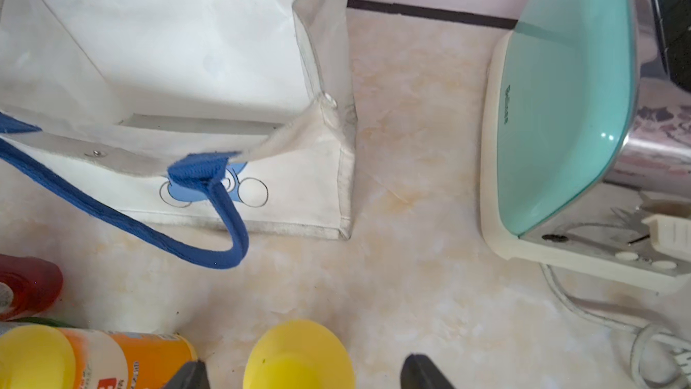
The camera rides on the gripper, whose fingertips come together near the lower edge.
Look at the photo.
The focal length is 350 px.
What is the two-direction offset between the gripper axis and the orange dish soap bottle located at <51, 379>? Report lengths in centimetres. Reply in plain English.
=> To line the gripper up with the orange dish soap bottle located at <51, 379> in its own frame, it should move 12.9 cm to the left and 7.3 cm down.
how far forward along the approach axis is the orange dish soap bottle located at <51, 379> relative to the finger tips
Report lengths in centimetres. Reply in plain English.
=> Still 5.1 cm.
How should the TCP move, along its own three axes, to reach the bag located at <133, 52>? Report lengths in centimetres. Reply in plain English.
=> The move is 19.7 cm to the left, 3.5 cm up and 34.7 cm forward.
